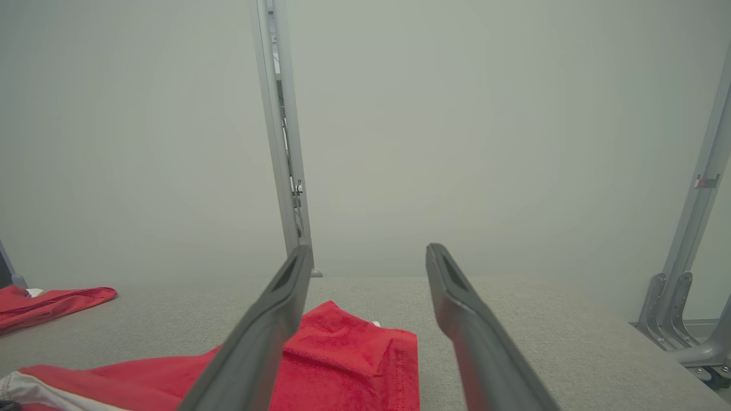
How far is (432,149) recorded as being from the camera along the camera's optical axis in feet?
2.262

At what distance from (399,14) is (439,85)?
6.77 inches

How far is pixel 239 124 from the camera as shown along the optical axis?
2.303ft

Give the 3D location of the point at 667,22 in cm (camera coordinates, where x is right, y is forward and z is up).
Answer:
(64.7, 55.3, 43.9)

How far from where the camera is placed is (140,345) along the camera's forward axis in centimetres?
34.2

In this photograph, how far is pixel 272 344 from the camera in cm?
7.3

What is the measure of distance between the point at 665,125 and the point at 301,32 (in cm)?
86.1

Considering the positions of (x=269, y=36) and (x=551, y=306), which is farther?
(x=269, y=36)

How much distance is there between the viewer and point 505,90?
0.633 metres

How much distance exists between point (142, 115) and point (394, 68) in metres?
0.645

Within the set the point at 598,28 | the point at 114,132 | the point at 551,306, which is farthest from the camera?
the point at 114,132

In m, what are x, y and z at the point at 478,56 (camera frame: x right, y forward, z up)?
(0.252, 0.617, 0.379)

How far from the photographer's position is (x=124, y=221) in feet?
2.655

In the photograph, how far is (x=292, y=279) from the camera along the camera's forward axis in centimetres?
8.8

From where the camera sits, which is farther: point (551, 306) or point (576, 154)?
point (576, 154)

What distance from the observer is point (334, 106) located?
682 mm

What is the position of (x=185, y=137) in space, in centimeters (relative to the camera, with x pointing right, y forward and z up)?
(-46.1, 71.9, 23.4)

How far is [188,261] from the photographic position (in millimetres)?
835

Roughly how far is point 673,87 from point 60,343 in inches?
47.47

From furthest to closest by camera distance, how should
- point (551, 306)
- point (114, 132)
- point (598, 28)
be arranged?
point (114, 132) → point (598, 28) → point (551, 306)

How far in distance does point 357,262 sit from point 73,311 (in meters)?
0.583

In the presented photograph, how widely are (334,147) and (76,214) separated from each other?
80.5cm
